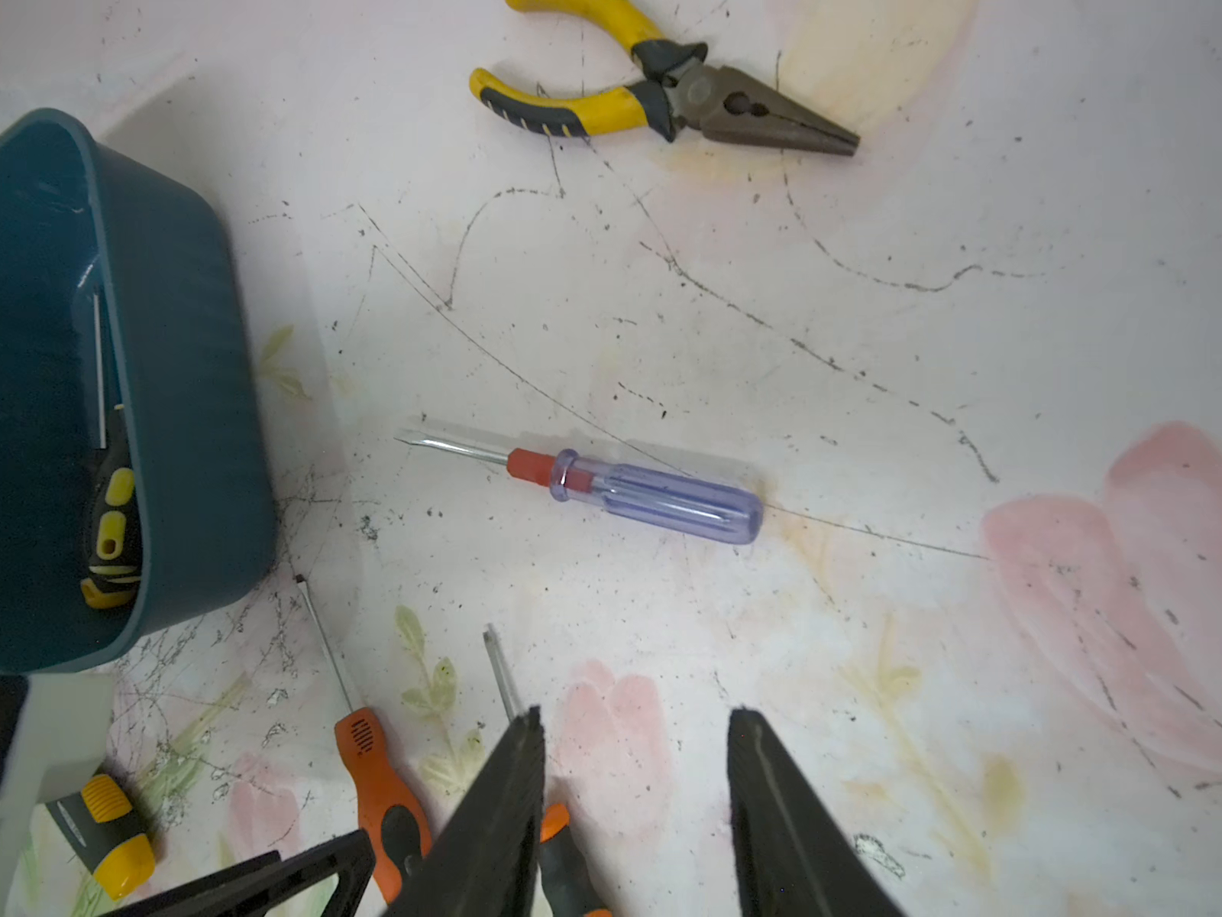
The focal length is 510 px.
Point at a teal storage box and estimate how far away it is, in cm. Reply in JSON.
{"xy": [167, 319], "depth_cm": 24.1}
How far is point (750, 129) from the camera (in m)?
0.187
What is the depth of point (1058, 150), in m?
0.165
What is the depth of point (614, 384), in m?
0.216
